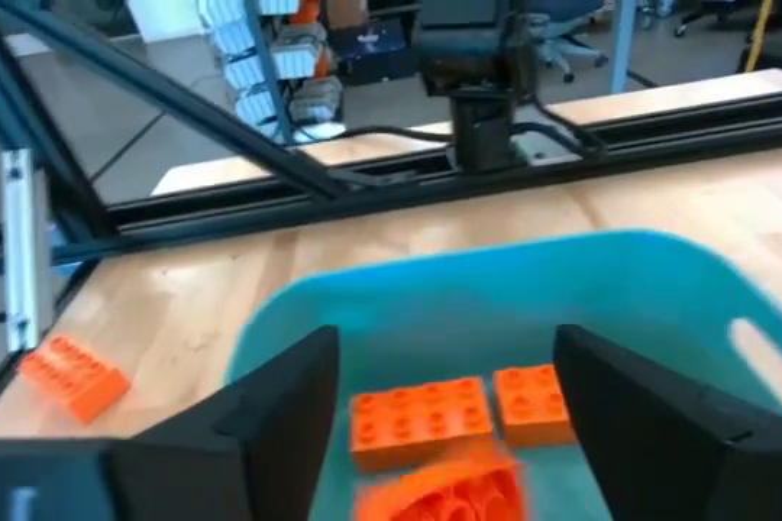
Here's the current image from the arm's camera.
Query: Tap the orange block located at column 83, row 382 on its side farthest from the orange brick located at column 410, row 420. Does it scoot left or right as the camera sees it?
1: left 2: right
Result: 2
Query: To get the orange block located at column 83, row 382 closer to the gripper, should someone slide it left or right in the camera image?
1: left 2: right
Result: 2
